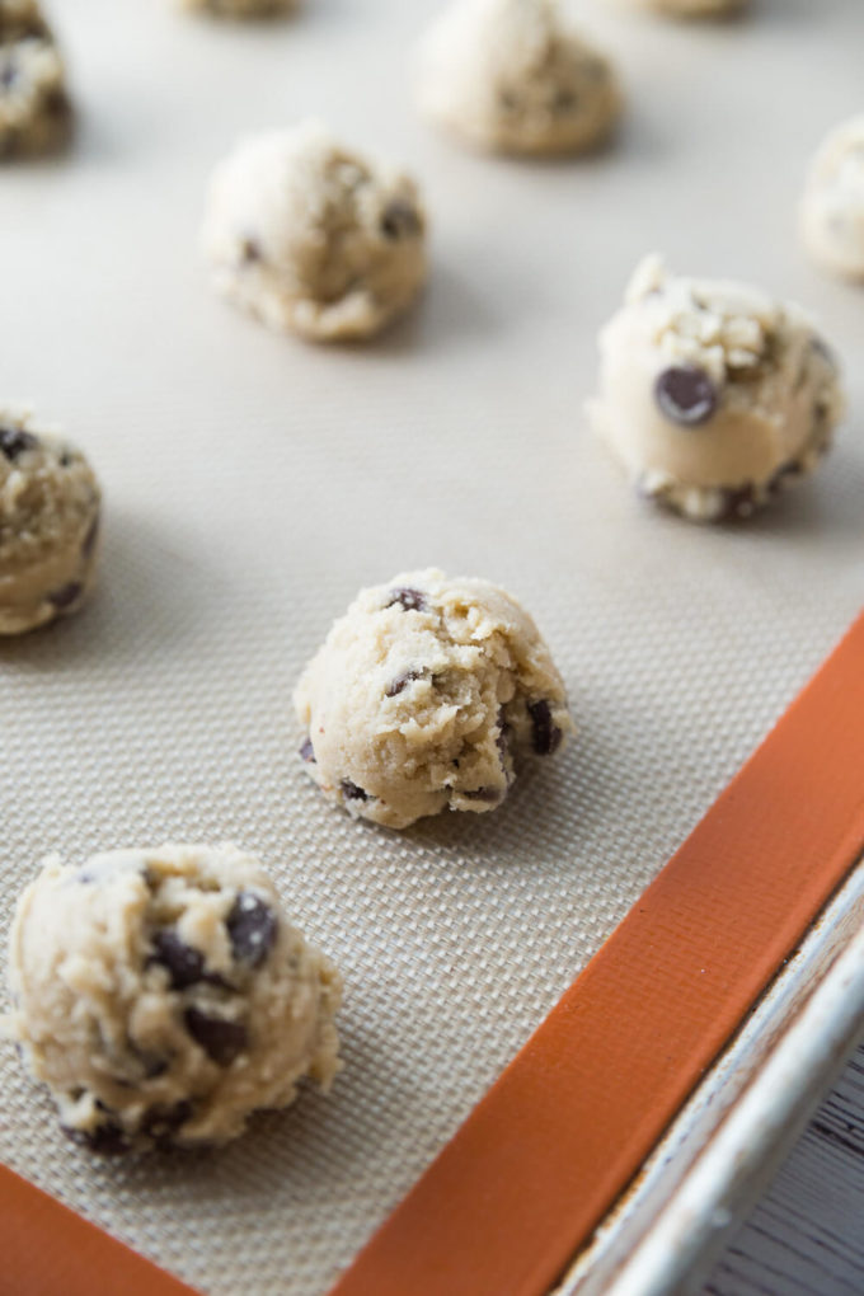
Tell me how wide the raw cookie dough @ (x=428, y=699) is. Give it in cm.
3.9
